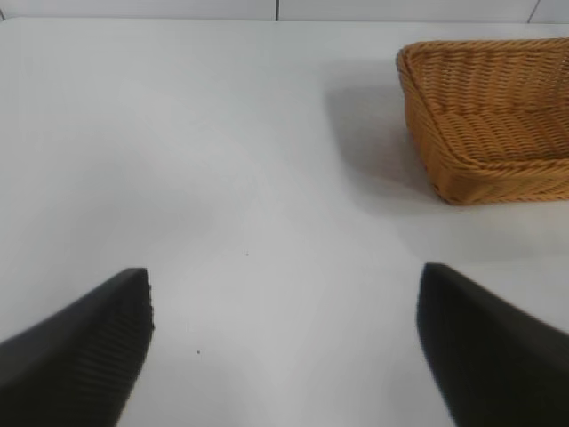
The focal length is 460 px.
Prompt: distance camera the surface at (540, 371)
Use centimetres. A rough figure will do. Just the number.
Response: 7

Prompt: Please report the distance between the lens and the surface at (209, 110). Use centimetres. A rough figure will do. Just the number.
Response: 53

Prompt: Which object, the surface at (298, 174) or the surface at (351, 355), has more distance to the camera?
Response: surface at (298, 174)

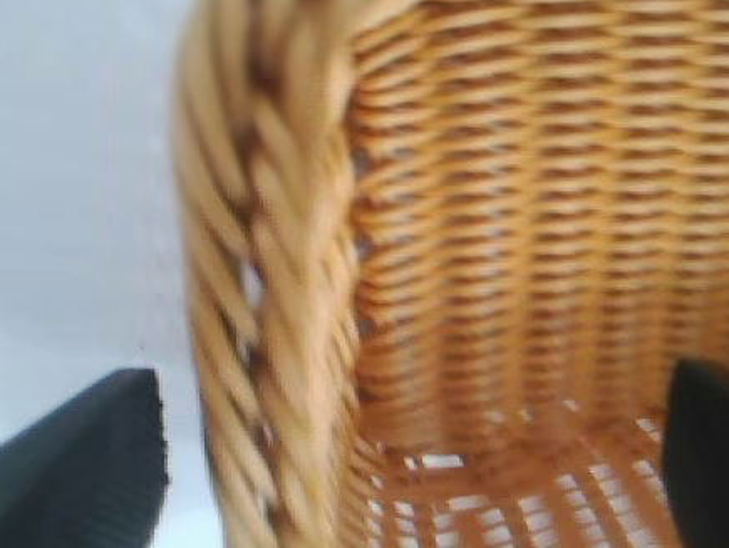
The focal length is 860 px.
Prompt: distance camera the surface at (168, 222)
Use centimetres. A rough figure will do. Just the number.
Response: 18

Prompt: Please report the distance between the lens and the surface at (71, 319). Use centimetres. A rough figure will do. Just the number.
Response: 19

